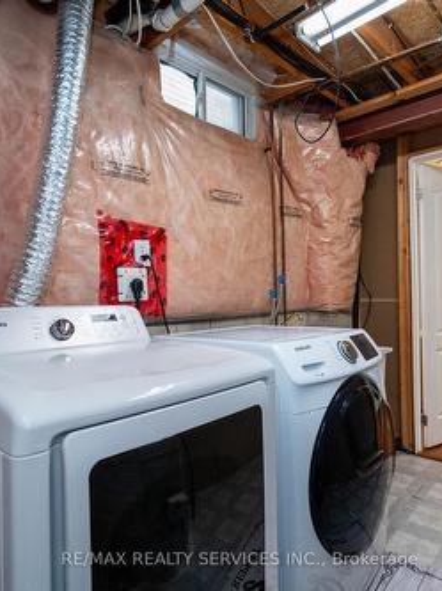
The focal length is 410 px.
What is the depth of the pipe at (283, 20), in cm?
181.3
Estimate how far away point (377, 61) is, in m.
2.259
